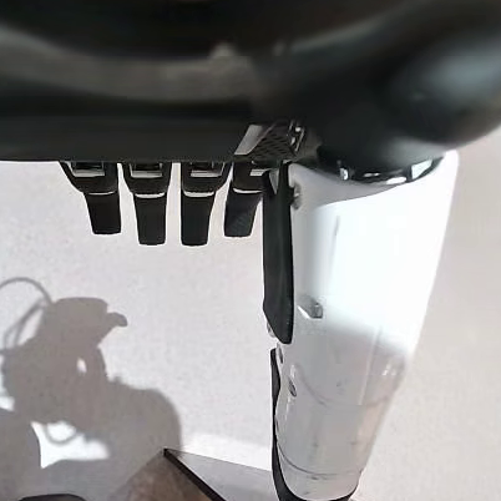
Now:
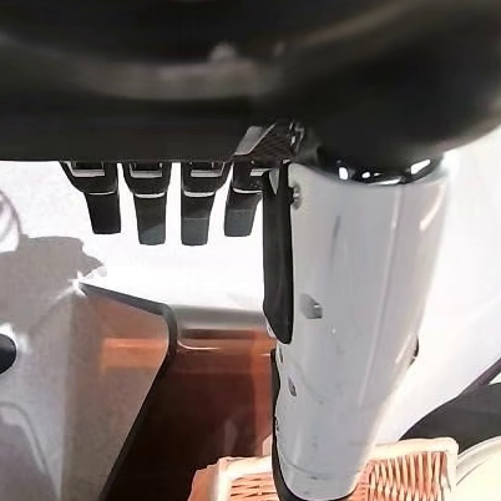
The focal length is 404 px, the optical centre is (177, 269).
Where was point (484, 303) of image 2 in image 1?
out of view
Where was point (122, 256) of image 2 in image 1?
[212, 425]
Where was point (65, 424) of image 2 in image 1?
out of view
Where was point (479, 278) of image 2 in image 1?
out of view
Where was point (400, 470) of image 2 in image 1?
out of view
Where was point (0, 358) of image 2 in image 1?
out of view
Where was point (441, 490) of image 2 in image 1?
out of view
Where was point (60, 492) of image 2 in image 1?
out of view
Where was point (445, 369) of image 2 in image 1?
out of view
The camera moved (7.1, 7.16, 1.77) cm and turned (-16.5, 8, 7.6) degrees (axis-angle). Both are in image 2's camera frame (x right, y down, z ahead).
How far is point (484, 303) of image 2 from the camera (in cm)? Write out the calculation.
In image 1: out of view, so can't triangulate
Depth by eye ≈ 110.8 cm
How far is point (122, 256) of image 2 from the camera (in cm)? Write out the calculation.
In image 1: (212, 425)
Lens distortion: small
Corrected for the turn = (212, 425) rotated by (16.5, -8, -7.6) degrees = (166, 299)
Shift in x = 166 - 122 = 44 px
Pixels from centre = 166 - 177 = -11 px
Depth = (focal length * move right - pixels from centre * move ahead) / shift = (404 * 7.1 - (-11) * 1.77) / 44 = (2868.4 - (-19.47)) / 44 = 2887.87 / 44 = 65.6 cm
